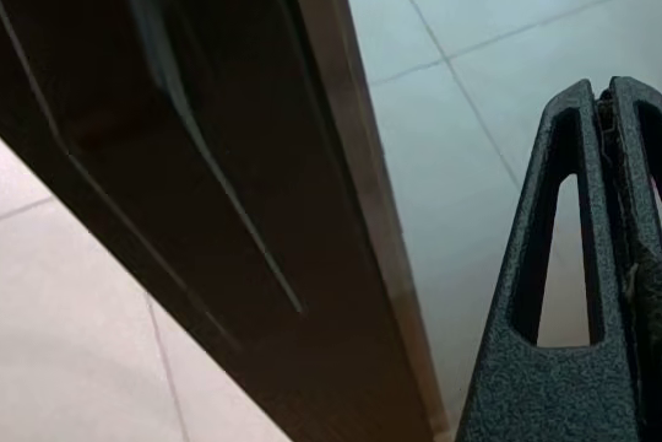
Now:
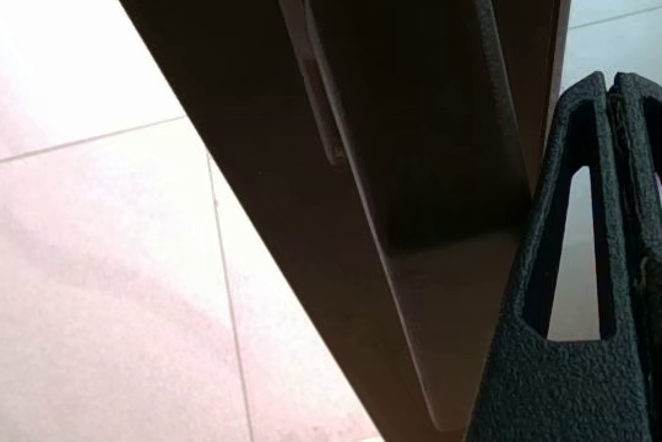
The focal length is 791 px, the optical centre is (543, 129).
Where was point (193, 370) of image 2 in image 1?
[131, 429]
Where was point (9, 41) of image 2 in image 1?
out of view
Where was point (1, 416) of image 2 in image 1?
out of view
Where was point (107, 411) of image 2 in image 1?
out of view
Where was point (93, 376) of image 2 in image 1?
out of view
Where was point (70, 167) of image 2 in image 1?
out of view
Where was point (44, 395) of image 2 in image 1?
out of view
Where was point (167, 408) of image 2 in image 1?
out of view
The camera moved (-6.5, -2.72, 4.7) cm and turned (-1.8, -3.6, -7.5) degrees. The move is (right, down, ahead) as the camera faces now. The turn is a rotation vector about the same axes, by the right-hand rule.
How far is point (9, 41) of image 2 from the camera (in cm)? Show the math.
Match in image 1: out of view, so can't triangulate
Depth by eye: about 135.5 cm
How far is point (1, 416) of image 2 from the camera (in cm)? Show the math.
Match in image 1: out of view, so can't triangulate
Depth by eye: about 106.8 cm
